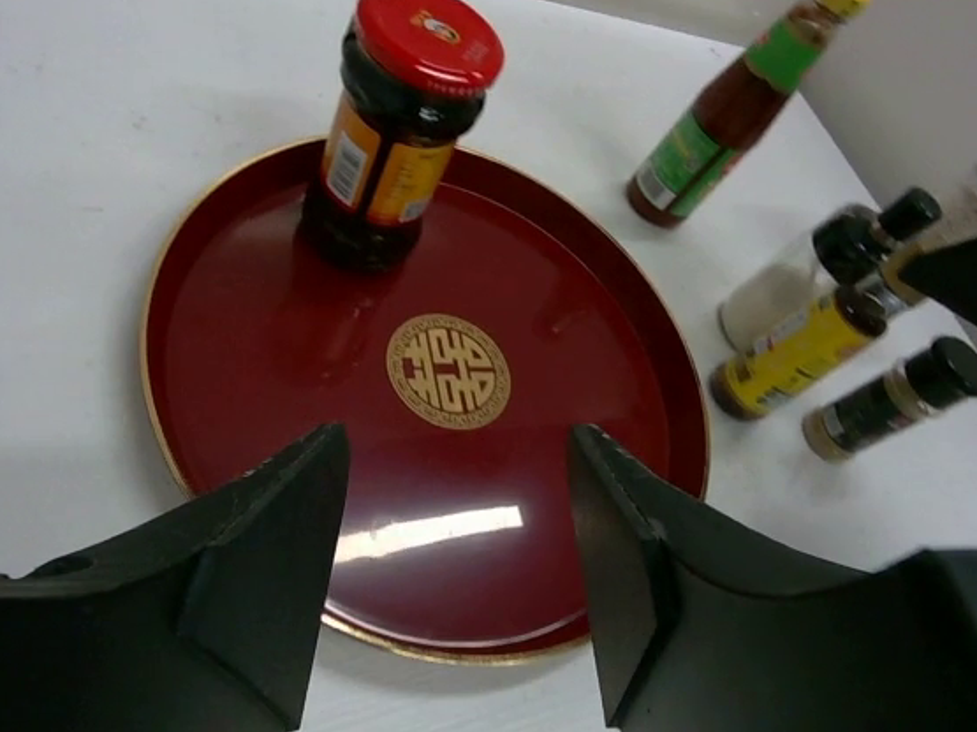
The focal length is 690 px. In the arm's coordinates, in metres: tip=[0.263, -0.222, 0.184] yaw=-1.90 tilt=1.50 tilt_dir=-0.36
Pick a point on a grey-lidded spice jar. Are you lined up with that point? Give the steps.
Grey-lidded spice jar: pixel (944, 375)
Going straight down, the gripper lands at: (298, 625)
Error right in the picture ≈ 0.322 m
Error up in the picture ≈ 0.144 m
Picture right, in the arm's axes = (cos(yaw), sin(yaw)) = (cos(-1.90), sin(-1.90)) = (-0.323, -0.946)
Picture up, in the arm's axes = (-sin(yaw), cos(yaw)) = (0.946, -0.323)
Move = error right × picture right + error up × picture up = 0.322 × (-0.323, -0.946) + 0.144 × (0.946, -0.323) = (0.032, -0.351) m
Goal = tip + move = (0.263, -0.222) + (0.032, -0.351) = (0.295, -0.573) m
Distance to move = √(0.032² + (-0.351)²) = 0.352 m
Lined up (within 0.02 m)? 0.352 ≥ 0.02, so no
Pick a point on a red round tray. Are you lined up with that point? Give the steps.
Red round tray: pixel (518, 328)
Going straight down, the gripper lands at: (298, 625)
Error right in the picture ≈ 0.100 m
Error up in the picture ≈ 0.177 m
Picture right, in the arm's axes = (cos(yaw), sin(yaw)) = (cos(-1.90), sin(-1.90)) = (-0.323, -0.946)
Picture up, in the arm's axes = (-sin(yaw), cos(yaw)) = (0.946, -0.323)
Move = error right × picture right + error up × picture up = 0.100 × (-0.323, -0.946) + 0.177 × (0.946, -0.323) = (0.135, -0.152) m
Goal = tip + move = (0.263, -0.222) + (0.135, -0.152) = (0.398, -0.374) m
Distance to move = √(0.135² + (-0.152)²) = 0.203 m
Lined up (within 0.02 m)? 0.203 ≥ 0.02, so no
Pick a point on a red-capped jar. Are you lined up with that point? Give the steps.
Red-capped jar: pixel (421, 53)
Going straight down, the gripper lands at: (298, 625)
Error right in the picture ≈ -0.008 m, after correcting for the viewing angle (in raw pixels, the point is right of the landing spot)
Error up in the picture ≈ 0.187 m
Picture right, in the arm's axes = (cos(yaw), sin(yaw)) = (cos(-1.90), sin(-1.90)) = (-0.323, -0.946)
Picture up, in the arm's axes = (-sin(yaw), cos(yaw)) = (0.946, -0.323)
Move = error right × picture right + error up × picture up = -0.008 × (-0.323, -0.946) + 0.187 × (0.946, -0.323) = (0.179, -0.053) m
Goal = tip + move = (0.263, -0.222) + (0.179, -0.053) = (0.442, -0.275) m
Distance to move = √(0.179² + (-0.053)²) = 0.187 m
Lined up (within 0.02 m)? 0.187 ≥ 0.02, so no
